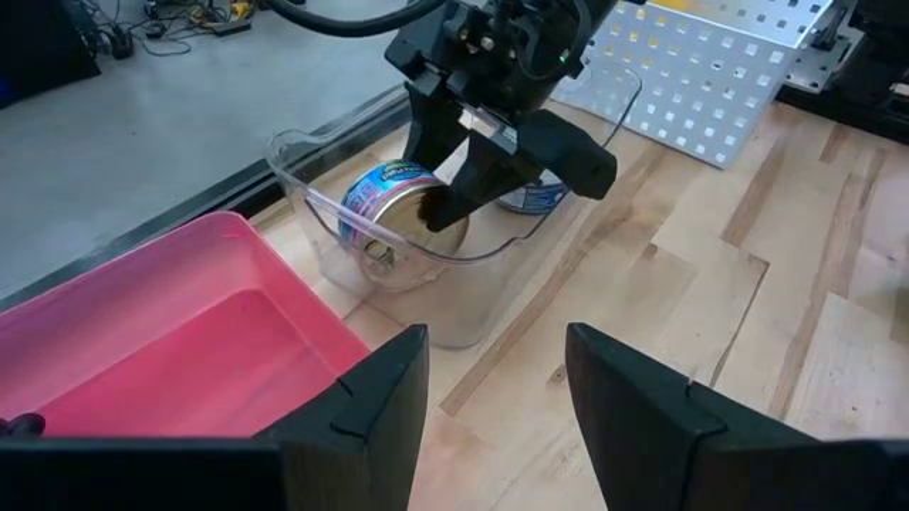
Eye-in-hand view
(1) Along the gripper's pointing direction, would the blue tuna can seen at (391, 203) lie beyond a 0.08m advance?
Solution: Yes
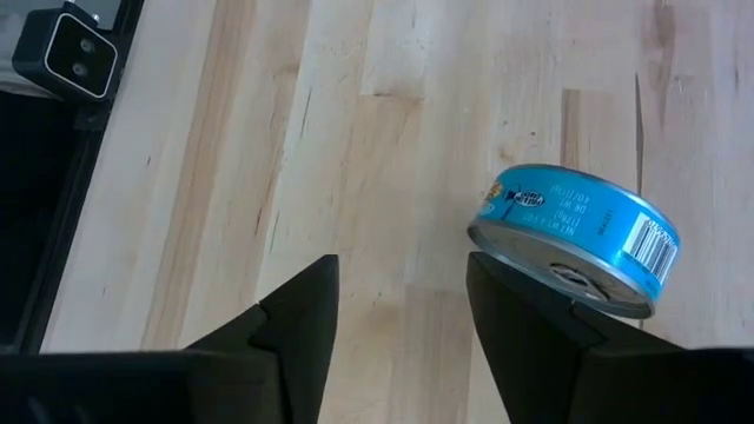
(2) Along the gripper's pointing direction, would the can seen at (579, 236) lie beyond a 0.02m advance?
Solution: Yes
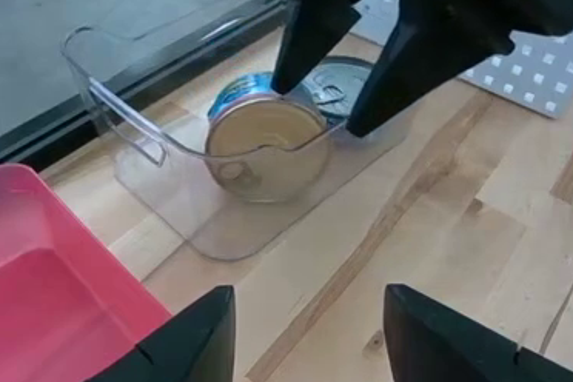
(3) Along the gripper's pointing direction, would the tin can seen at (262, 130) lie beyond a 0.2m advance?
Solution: Yes
